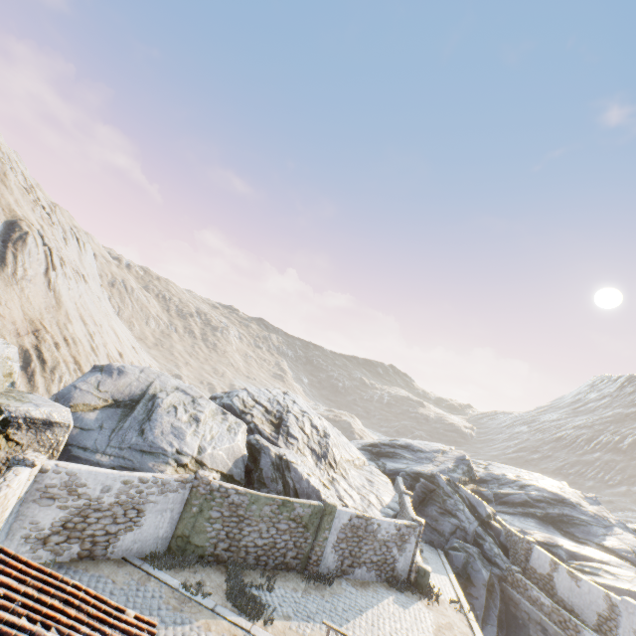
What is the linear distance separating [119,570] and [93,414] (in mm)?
6512

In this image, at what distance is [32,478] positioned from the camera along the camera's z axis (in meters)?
10.0

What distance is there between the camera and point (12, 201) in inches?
1390

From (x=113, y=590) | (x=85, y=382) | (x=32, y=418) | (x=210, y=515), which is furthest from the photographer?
(x=85, y=382)

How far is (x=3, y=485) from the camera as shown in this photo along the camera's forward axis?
28.5 ft

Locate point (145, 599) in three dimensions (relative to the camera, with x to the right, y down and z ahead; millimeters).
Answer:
(-5634, 9205, 10391)

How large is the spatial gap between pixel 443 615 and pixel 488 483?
890 inches

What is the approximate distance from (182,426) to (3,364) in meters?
7.67

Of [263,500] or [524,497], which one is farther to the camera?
[524,497]

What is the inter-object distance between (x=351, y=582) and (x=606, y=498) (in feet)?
300

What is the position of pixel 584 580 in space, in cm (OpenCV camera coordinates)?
(1569, 1546, 1870)

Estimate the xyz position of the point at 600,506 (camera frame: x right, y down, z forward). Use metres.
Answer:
(28.92, 19.26, 32.53)

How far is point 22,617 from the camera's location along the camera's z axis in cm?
456

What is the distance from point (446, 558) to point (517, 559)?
5116 millimetres

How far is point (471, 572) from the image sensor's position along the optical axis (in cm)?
2175

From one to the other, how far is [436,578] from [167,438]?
1772 cm

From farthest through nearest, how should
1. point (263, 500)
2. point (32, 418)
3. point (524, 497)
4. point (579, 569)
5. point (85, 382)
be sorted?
point (524, 497) → point (579, 569) → point (85, 382) → point (263, 500) → point (32, 418)

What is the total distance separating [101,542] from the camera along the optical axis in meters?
11.4

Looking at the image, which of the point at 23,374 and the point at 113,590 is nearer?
the point at 113,590

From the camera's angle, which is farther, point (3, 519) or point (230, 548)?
point (230, 548)

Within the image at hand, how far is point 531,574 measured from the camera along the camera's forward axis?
21438 millimetres

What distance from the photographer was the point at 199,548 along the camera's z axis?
43.1 ft

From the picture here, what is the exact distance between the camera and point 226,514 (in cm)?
1363
